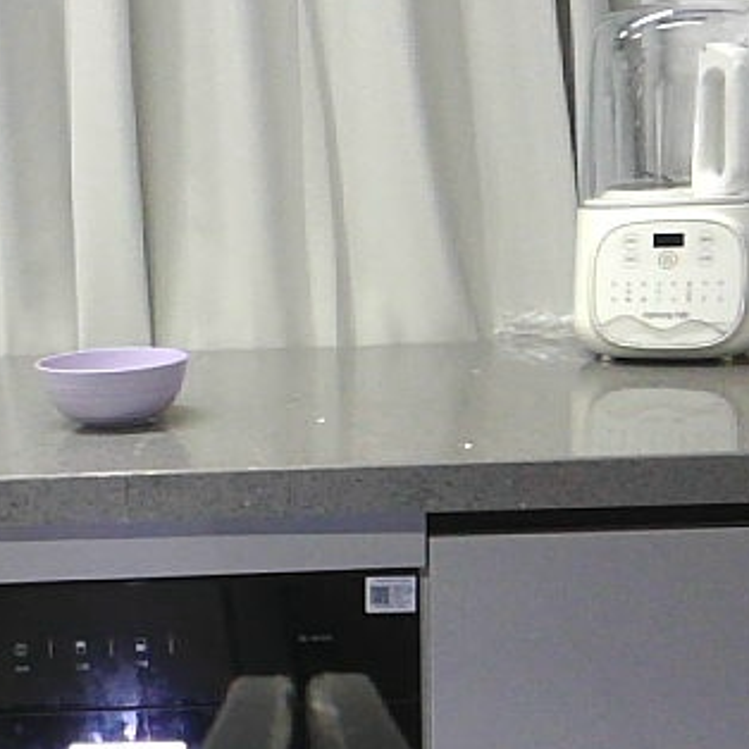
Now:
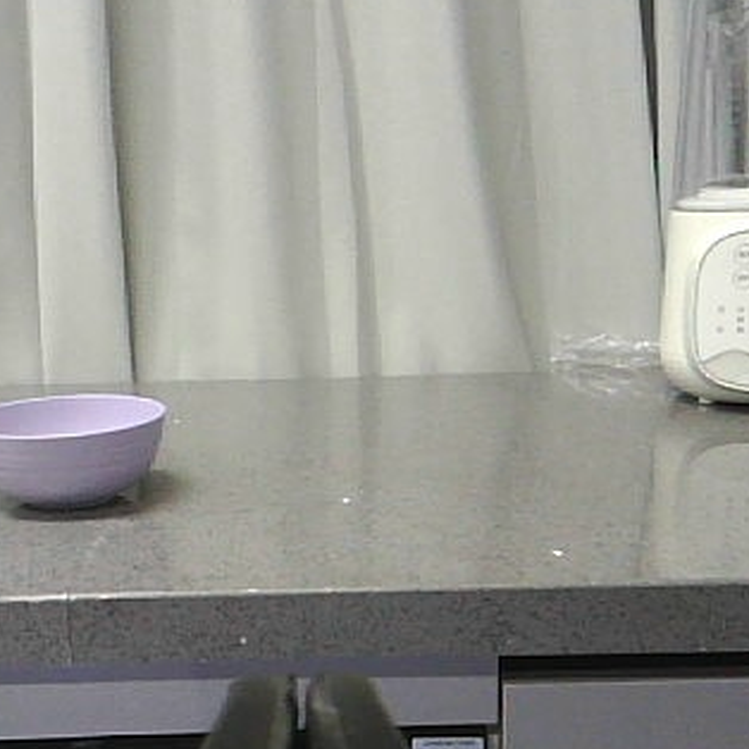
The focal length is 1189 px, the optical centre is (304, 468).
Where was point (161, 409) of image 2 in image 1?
[184, 356]
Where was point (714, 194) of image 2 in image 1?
[613, 195]
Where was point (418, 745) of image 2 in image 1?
[369, 582]
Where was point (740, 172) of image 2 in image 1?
[635, 178]
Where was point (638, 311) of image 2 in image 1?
[562, 291]
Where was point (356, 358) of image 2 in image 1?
[335, 332]
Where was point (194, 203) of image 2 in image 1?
[202, 205]
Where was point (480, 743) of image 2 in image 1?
[413, 580]
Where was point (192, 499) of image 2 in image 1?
[206, 422]
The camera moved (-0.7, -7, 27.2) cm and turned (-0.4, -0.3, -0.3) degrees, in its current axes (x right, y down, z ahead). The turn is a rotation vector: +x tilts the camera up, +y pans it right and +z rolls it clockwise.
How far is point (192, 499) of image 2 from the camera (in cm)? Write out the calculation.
In image 1: (206, 422)
Lens distortion: small
Without the rotation = (206, 422) rotated by (0.4, 0.3, 0.3) degrees = (213, 413)
Parallax in y = 413 - 499 = -86 px
Pixels from centre = 413 - 468 = -55 px
Depth = (focal length * move down - pixels from centre * move ahead) / parallax = (1189 * (-7) - (-55) * 27.2) / (-86) = (-8323 - (-1496)) / (-86) = -6827 / (-86) = 79.4 cm
